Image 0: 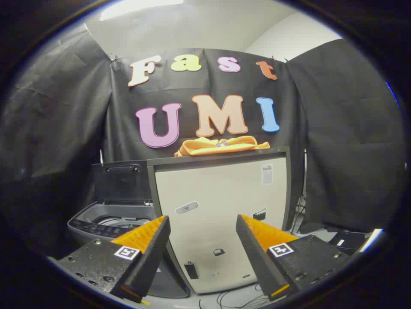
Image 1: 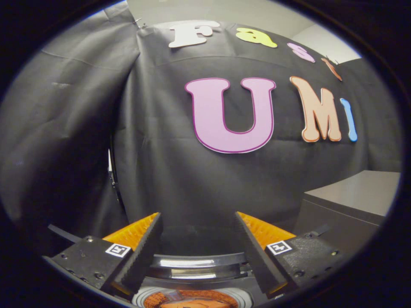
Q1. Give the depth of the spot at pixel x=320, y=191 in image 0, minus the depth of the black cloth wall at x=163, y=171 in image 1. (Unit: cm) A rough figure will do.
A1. 52 centimeters

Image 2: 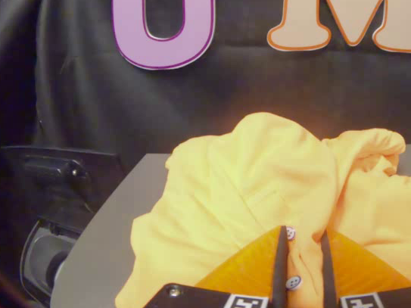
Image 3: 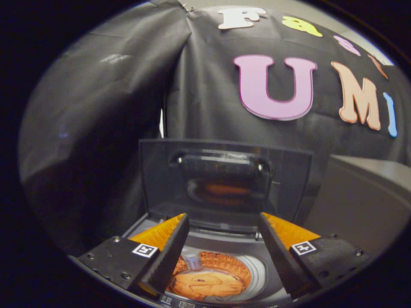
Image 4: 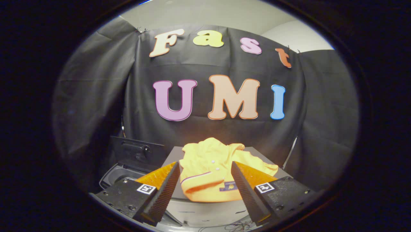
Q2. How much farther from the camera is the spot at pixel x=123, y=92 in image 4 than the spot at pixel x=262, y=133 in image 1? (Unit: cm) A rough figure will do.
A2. 20 centimeters

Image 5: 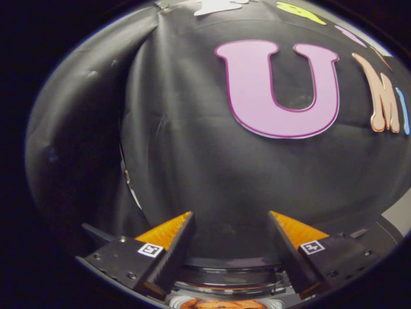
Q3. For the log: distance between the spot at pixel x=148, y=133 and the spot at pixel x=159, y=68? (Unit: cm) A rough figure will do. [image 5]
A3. About 20 centimeters

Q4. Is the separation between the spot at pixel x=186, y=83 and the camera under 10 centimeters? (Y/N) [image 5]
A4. N

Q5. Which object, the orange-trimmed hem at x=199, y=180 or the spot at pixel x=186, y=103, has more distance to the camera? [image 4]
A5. The spot at pixel x=186, y=103

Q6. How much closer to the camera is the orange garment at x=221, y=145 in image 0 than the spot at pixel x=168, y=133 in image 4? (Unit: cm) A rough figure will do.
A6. 32 centimeters

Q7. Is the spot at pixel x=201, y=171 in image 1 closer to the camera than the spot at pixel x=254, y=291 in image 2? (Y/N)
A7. N

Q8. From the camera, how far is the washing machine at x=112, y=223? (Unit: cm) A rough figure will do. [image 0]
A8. About 46 centimeters

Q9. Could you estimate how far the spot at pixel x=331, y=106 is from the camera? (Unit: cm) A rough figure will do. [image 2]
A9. About 43 centimeters

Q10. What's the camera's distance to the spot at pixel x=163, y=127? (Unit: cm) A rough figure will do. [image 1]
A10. About 34 centimeters

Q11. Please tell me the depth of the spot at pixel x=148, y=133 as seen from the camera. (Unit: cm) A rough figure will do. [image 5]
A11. About 32 centimeters

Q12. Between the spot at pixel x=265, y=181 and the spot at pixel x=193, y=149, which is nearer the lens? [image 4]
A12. The spot at pixel x=265, y=181

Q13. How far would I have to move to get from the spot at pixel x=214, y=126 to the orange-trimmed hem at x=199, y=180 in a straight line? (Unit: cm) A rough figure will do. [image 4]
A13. About 49 centimeters

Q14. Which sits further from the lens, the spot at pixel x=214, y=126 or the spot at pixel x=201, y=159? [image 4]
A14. The spot at pixel x=214, y=126

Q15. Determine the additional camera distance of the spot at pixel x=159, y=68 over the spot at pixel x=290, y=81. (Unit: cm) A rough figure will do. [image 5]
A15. About 5 centimeters

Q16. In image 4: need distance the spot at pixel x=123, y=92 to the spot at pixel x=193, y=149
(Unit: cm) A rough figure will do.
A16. About 67 centimeters

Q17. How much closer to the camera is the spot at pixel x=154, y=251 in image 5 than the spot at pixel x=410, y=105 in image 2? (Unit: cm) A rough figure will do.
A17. 30 centimeters

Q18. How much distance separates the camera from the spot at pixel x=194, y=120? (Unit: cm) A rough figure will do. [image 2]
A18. About 53 centimeters

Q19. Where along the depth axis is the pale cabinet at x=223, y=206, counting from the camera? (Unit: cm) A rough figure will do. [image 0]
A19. About 32 centimeters

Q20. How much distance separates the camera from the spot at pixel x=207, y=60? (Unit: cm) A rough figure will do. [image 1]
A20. About 34 centimeters

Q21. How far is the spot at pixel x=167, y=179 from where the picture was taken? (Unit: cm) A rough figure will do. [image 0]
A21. About 30 centimeters

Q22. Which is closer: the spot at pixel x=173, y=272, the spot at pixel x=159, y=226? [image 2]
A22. The spot at pixel x=173, y=272

